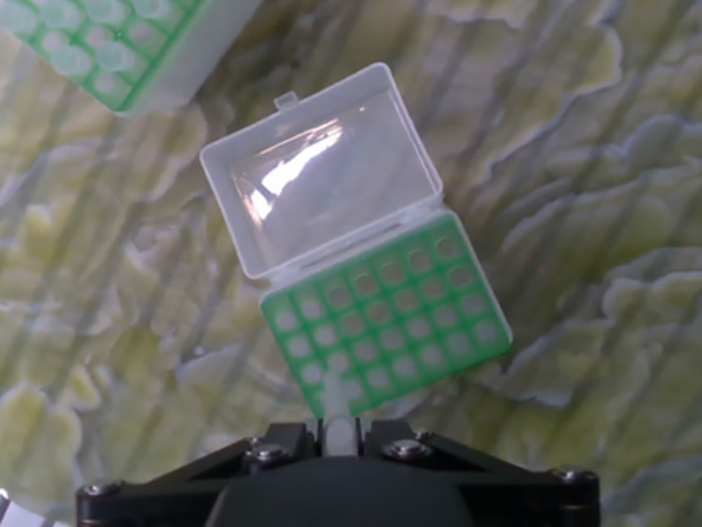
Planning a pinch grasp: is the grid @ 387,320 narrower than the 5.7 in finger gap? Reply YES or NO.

YES

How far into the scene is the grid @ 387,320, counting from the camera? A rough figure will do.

around 16 in

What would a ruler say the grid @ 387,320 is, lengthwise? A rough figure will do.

around 5 in

